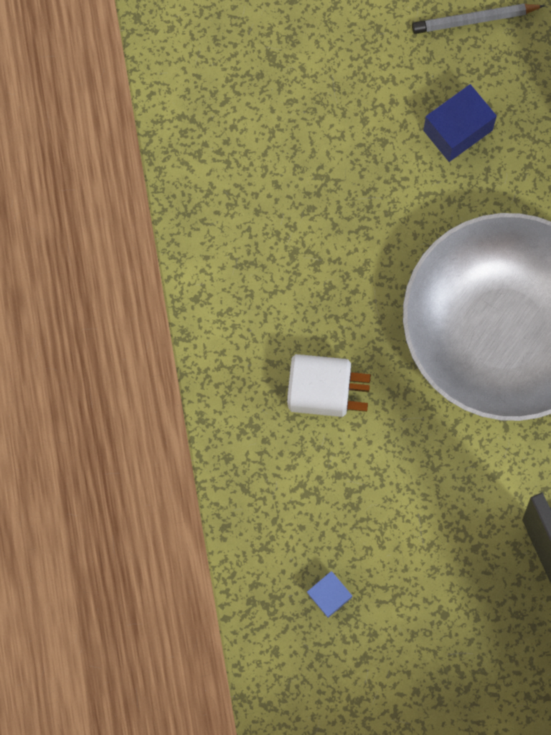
Question: Determine whether the block at x=459, y=123 is positioned at a distance of less than 0.6 m from the camera. Format: JSON
Answer: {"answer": false}

Question: What's the spatial distance between the bowl at x=486, y=316 and the charger at x=324, y=386? Give it in metres. Format: JSON
Answer: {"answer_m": 0.143}

Question: How far does the camera sit from the bowl at x=486, y=316? Give it in metres. Format: JSON
Answer: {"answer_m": 1.171}

Question: Say the depth of the point at x=427, y=339. Give it in metres. Format: JSON
Answer: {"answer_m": 1.155}

Question: need distance the block at x=459, y=123 to the point at x=471, y=283
Give it in metres. Format: JSON
Answer: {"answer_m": 0.123}

Question: At what distance from the camera does the point at x=471, y=283 appear? Give it in metres. Format: JSON
Answer: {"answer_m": 1.175}

Question: What's the camera depth reading for the point at x=290, y=389? Give it in metres. Format: JSON
Answer: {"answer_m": 1.127}

Question: The point at x=401, y=11 from the point at x=471, y=259, distance? Give it in metres. Format: JSON
Answer: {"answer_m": 0.217}

